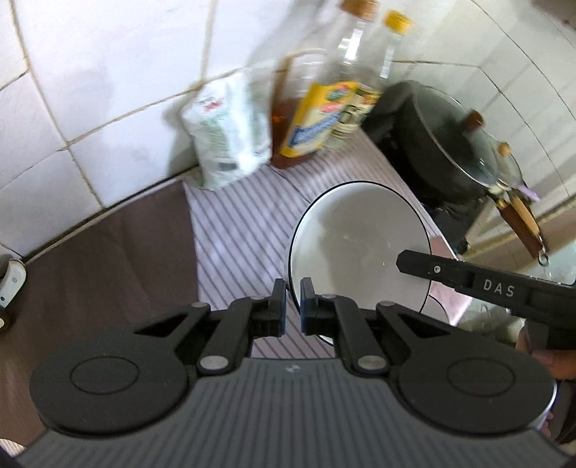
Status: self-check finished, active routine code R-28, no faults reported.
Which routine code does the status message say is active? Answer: R-28
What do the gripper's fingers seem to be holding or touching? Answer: The rim of a round white vessel
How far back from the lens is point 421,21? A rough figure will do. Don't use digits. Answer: thirty-one centimetres
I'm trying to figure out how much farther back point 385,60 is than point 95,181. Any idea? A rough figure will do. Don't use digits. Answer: four centimetres
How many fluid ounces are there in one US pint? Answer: 16 fluid ounces
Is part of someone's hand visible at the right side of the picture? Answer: Yes, a hand is visible
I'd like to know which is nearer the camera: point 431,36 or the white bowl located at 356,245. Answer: the white bowl located at 356,245
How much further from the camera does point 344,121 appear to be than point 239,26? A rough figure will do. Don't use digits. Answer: seventeen centimetres
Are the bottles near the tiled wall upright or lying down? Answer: Upright
